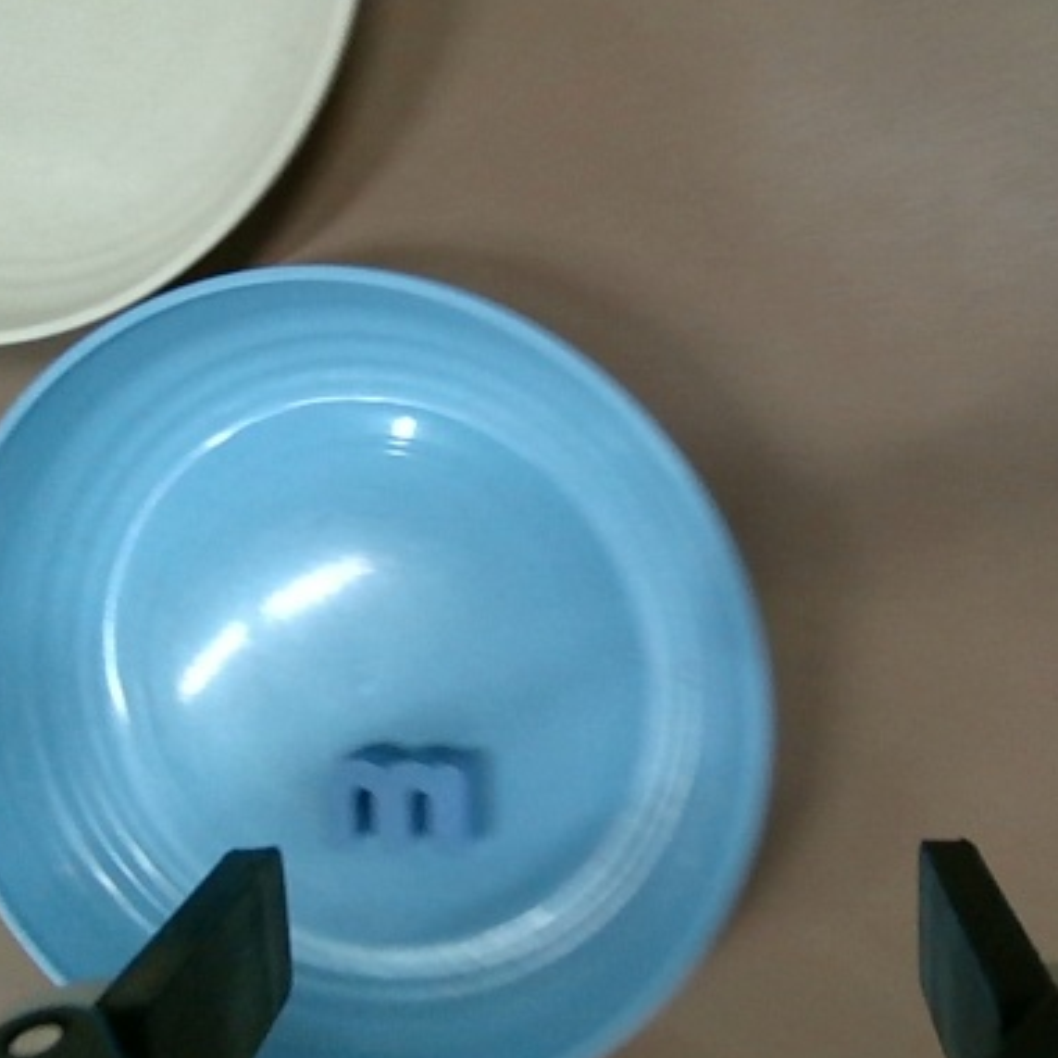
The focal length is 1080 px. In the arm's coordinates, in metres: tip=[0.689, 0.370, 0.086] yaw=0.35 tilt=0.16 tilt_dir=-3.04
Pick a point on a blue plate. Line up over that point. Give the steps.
Blue plate: at (323, 567)
Going straight down, the gripper lands at: (684, 703)
Offset right in the image ≈ -0.087 m
Offset up in the image ≈ 0.030 m
Image right, in the arm's axes = (cos(yaw), sin(yaw)) = (cos(0.35), sin(0.35)) = (0.939, 0.343)
Image up, in the arm's axes = (-sin(yaw), cos(yaw)) = (-0.343, 0.939)
Move = offset right × image right + offset up × image up = -0.087 × (0.939, 0.343) + 0.030 × (-0.343, 0.939) = (-0.092, -0.002) m
New position = tip + move = (0.689, 0.370) + (-0.092, -0.002) = (0.597, 0.368) m
Distance to move = √((-0.092)² + (-0.002)²) = 0.092 m
Lined up before moving (within 0.02 m)? 0.092 ≥ 0.02, so no
